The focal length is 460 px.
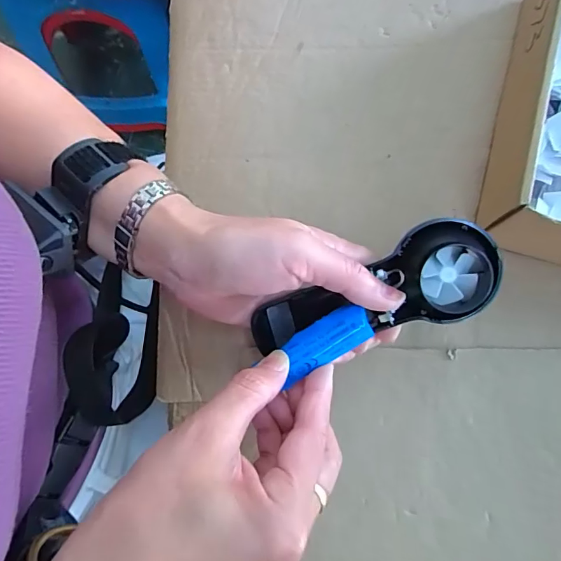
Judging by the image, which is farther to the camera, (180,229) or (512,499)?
(512,499)

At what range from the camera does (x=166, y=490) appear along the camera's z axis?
193 mm

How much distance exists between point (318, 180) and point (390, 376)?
16.0 centimetres

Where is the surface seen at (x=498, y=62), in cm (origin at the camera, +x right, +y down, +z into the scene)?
(18.1, -18.1, 38.0)

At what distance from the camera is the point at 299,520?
19.5cm

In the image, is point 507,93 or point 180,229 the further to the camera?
point 507,93

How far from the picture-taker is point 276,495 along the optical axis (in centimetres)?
19.8

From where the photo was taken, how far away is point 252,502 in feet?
0.636

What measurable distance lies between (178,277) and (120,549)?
135 mm

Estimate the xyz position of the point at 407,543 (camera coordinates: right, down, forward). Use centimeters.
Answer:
(8.6, 17.8, 30.9)

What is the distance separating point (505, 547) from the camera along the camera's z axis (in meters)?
0.307

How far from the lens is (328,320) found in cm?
26.2

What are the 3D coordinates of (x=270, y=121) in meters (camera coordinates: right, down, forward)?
(-0.008, -0.128, 0.366)

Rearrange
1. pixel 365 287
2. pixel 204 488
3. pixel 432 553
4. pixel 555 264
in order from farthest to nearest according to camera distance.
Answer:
pixel 555 264, pixel 432 553, pixel 365 287, pixel 204 488

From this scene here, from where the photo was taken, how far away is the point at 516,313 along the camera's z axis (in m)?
0.340

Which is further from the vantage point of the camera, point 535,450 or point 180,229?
point 535,450

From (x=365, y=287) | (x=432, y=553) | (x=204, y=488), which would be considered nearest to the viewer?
(x=204, y=488)

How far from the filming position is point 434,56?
0.384 m

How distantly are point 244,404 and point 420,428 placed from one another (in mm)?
161

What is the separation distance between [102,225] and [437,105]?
10.98 inches

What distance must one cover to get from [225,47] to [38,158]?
0.188 metres

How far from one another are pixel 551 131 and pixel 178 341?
0.295m

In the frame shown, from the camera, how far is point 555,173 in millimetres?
307
